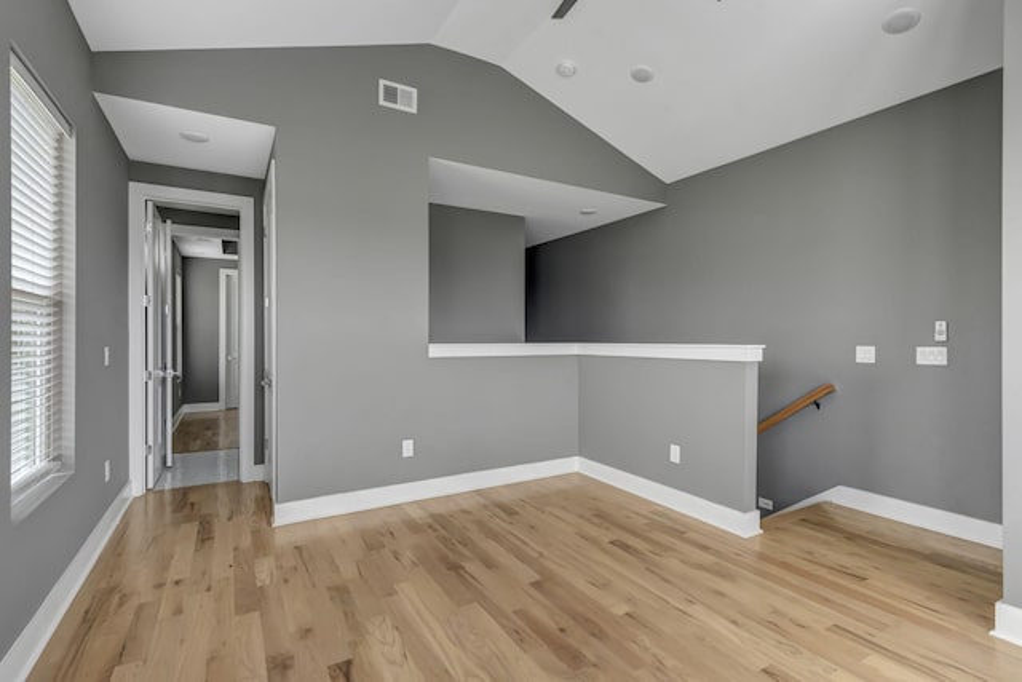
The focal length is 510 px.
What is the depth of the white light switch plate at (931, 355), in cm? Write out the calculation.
Opposite edges: (915, 356), (947, 356)
True size ≈ 20.0 cm
Size in the image = 947 - 915 = 32 px
Distance from the camera = focal length · true size / size in the image = 510 · 20.0 / 32 = 318.8 cm
